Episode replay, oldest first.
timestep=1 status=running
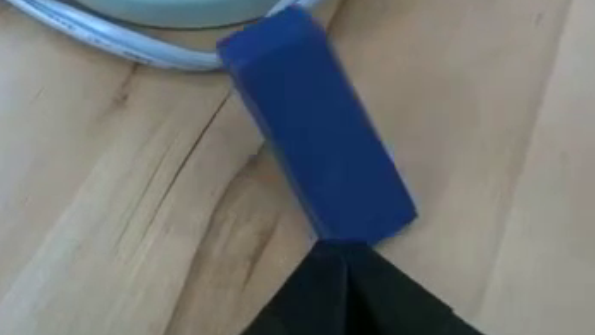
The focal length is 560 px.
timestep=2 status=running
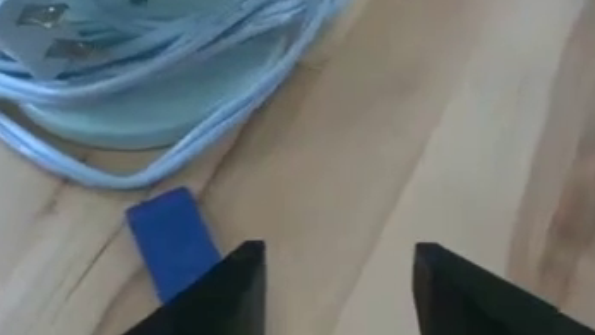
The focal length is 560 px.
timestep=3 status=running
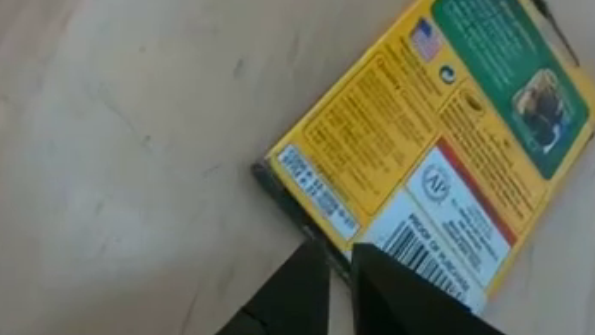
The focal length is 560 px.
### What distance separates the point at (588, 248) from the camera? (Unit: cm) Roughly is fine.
18

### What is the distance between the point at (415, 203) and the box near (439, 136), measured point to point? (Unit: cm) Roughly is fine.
2

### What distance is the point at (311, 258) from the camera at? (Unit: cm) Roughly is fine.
10

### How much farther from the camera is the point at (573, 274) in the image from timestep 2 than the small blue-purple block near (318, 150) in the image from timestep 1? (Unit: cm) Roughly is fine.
4

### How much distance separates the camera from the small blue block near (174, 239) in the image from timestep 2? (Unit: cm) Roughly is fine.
16

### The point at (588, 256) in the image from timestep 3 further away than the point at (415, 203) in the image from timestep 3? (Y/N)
Y.

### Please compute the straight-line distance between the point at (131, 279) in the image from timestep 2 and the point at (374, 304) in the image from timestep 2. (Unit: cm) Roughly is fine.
7

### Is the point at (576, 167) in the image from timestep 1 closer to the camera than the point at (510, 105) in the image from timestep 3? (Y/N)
Y.

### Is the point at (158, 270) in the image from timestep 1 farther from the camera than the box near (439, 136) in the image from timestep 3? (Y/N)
N.

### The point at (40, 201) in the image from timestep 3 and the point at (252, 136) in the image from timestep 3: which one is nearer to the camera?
point at (40, 201) in the image from timestep 3

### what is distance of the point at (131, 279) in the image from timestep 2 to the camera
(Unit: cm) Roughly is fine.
16

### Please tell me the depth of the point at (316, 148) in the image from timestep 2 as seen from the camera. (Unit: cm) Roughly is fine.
18

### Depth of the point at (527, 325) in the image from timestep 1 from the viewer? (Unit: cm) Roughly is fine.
10

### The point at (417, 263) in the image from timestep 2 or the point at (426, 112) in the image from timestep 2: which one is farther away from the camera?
point at (426, 112) in the image from timestep 2

